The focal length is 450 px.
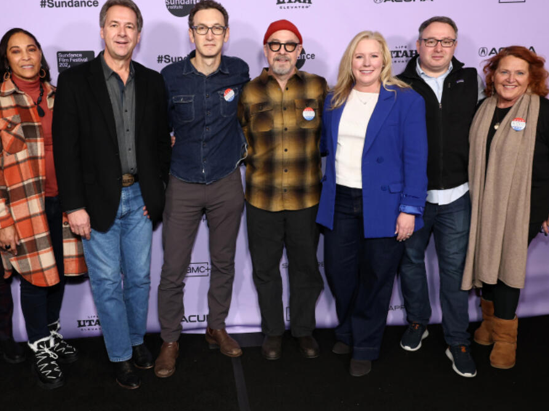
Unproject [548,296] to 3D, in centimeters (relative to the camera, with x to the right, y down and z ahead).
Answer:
(197, 66, 348)

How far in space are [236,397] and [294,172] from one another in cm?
125

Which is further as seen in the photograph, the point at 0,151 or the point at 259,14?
the point at 259,14

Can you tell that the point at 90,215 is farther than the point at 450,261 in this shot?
No

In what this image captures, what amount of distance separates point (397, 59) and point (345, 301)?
5.27 feet

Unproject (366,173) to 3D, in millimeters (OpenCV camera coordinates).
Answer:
(472, -165, 2378)

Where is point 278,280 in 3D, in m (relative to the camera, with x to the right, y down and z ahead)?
(0.02, 0.46, 2.78)

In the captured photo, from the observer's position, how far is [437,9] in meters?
3.00

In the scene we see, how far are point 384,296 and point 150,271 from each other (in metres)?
1.46

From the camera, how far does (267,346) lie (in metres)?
2.80

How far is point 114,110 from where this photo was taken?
88.1 inches

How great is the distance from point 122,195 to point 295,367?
1.41m

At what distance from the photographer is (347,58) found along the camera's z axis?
2.38 metres

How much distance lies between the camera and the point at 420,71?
8.47 ft

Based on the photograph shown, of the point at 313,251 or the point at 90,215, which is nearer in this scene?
the point at 90,215

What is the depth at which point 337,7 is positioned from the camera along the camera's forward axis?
2899 mm

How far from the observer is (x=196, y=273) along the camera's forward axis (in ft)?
10.2

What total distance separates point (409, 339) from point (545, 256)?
4.19 ft

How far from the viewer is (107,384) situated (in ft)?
8.21

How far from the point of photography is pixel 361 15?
2935mm

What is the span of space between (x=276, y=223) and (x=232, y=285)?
1.87ft
